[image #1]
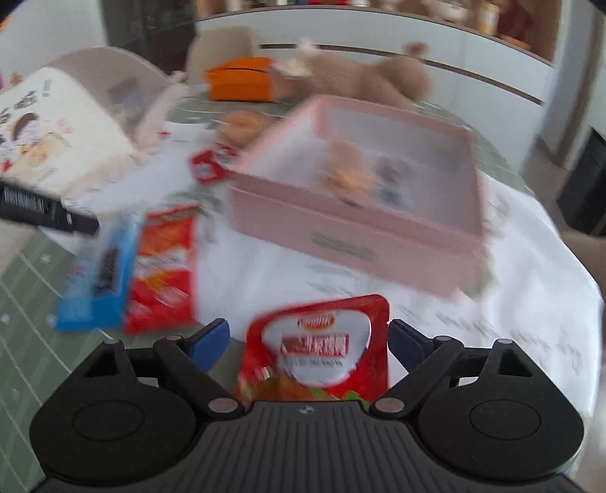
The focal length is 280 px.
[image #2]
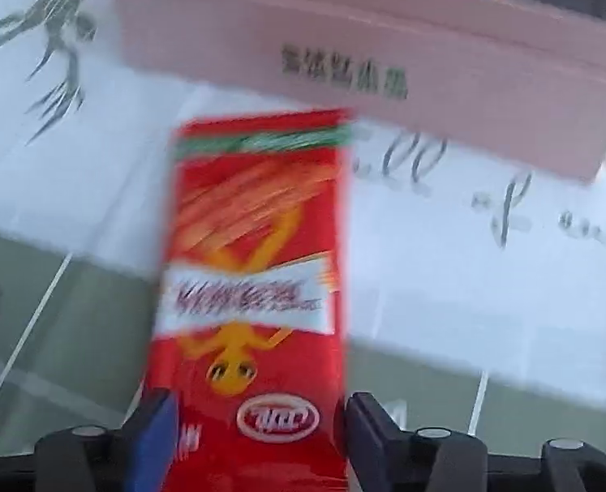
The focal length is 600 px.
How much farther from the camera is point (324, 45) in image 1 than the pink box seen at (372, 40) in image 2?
78.1 cm
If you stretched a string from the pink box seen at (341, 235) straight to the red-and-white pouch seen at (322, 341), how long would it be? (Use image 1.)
9.3 cm
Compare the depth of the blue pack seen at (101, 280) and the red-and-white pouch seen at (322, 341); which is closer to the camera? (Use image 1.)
The red-and-white pouch
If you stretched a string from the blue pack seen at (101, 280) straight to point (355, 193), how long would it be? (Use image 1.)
22.2 cm
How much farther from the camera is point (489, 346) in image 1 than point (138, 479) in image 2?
8.5 cm
